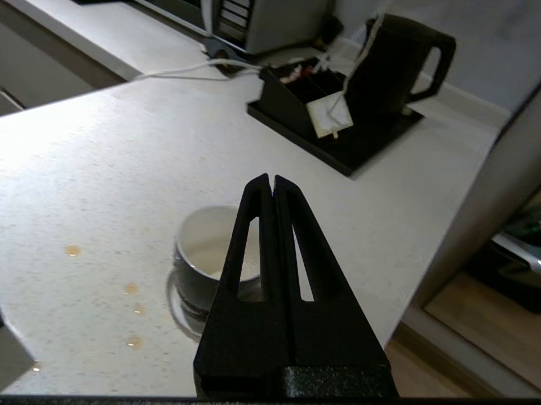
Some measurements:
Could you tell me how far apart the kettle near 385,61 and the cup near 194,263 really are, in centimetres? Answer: 57.0 cm.
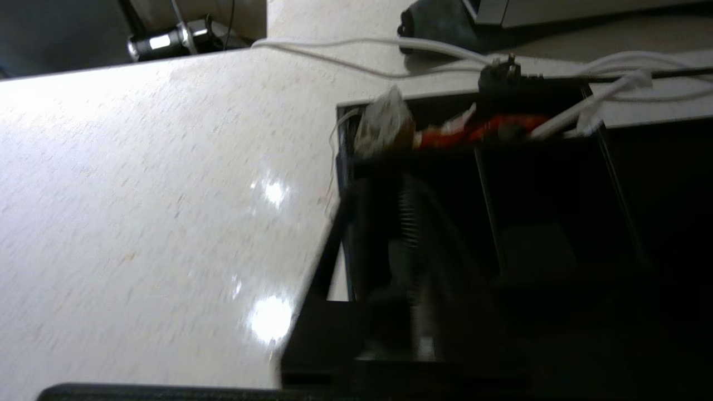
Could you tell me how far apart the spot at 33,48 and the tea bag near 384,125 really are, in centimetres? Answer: 172.9 cm.
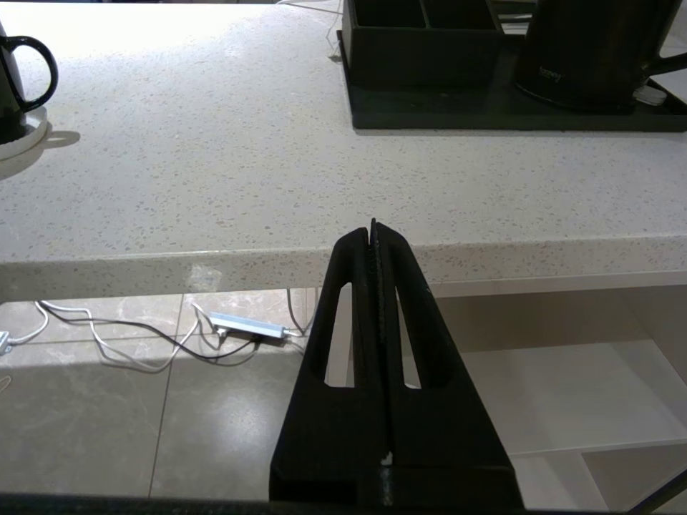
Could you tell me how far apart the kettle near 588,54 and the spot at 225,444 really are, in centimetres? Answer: 106.8 cm.
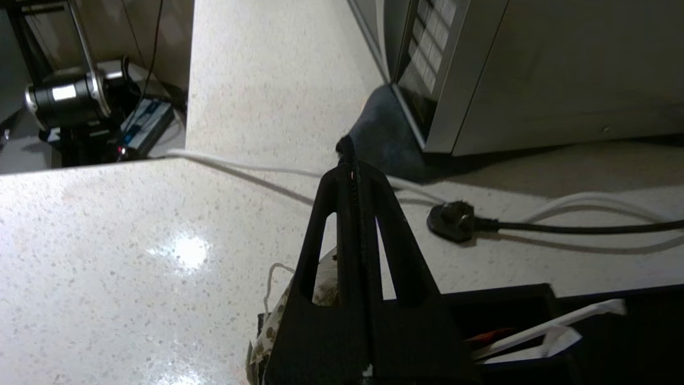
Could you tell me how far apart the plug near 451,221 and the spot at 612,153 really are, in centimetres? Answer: 22.6 cm.
